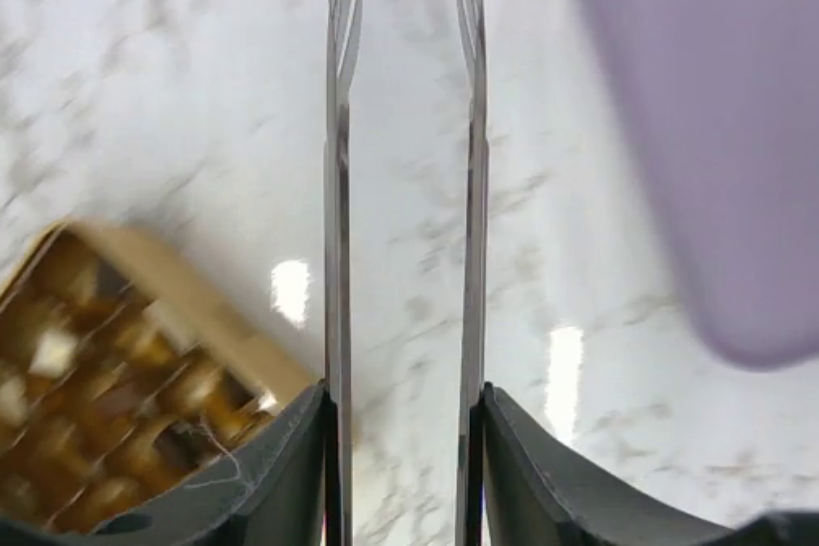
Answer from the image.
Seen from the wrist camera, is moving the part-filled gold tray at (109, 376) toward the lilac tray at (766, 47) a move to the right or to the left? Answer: Right
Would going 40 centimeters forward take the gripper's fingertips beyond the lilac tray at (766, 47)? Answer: Yes
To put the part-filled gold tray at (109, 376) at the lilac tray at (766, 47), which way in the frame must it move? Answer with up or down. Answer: Up
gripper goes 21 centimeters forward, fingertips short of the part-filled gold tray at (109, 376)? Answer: No
